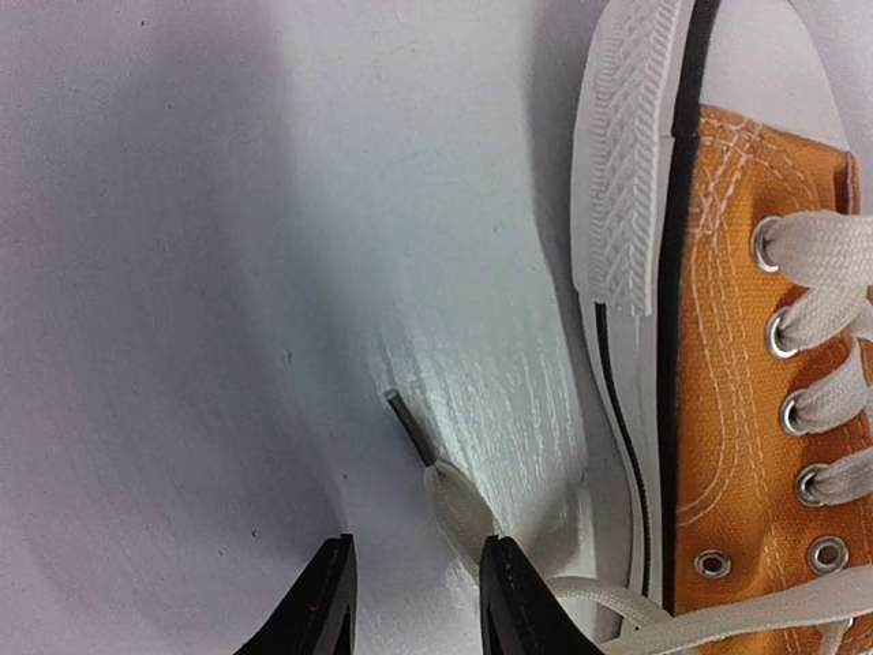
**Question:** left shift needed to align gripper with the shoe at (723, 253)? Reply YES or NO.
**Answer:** NO.

